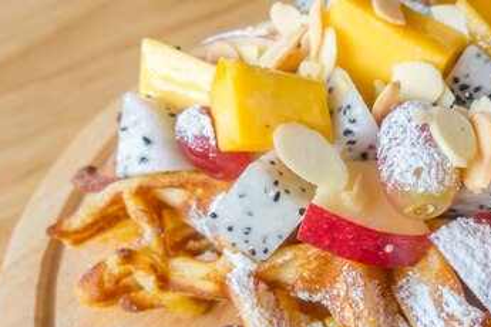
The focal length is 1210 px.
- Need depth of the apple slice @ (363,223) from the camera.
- The camera is separated from the apple slice @ (363,223) by 10.8 inches.
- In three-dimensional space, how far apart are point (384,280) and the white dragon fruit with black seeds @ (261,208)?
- distance from point (384,280) to the white dragon fruit with black seeds @ (261,208) is roughly 1.4 inches
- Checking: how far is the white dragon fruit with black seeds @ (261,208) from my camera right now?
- The camera's distance to the white dragon fruit with black seeds @ (261,208) comes out to 11.1 inches.
